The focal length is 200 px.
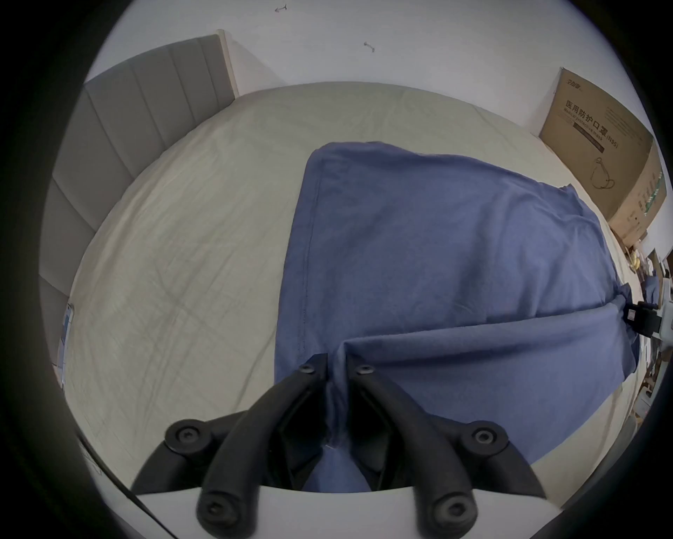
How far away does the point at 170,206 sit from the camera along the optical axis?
0.651 feet

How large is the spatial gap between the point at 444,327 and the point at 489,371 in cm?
5.2

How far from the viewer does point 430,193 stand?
0.573 feet

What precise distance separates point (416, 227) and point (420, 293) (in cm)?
5.9

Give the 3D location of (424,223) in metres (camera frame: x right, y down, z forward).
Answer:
(0.075, -0.041, 0.158)

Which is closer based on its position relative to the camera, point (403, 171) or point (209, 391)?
point (209, 391)

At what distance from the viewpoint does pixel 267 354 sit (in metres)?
0.116

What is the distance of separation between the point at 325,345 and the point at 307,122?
14.10 inches

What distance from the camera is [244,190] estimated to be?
0.196m

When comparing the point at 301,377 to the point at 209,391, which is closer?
the point at 301,377

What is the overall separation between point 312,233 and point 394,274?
0.234 ft

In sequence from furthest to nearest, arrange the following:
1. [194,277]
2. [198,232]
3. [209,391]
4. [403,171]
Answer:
1. [403,171]
2. [198,232]
3. [194,277]
4. [209,391]

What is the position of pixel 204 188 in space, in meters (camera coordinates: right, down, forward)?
(-0.173, -0.107, 0.208)

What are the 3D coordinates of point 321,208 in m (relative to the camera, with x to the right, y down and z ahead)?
(-0.014, -0.054, 0.169)

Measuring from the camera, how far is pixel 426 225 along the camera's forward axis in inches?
6.17

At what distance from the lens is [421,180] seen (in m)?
0.184

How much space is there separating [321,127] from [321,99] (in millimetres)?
229

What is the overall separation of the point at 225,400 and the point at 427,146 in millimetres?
367

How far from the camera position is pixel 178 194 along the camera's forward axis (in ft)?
0.688

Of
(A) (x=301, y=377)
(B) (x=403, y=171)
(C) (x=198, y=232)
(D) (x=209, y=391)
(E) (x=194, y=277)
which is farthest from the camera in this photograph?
(B) (x=403, y=171)

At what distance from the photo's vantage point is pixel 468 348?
0.108 meters

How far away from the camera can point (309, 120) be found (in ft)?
0.963

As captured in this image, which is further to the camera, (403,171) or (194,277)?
(403,171)
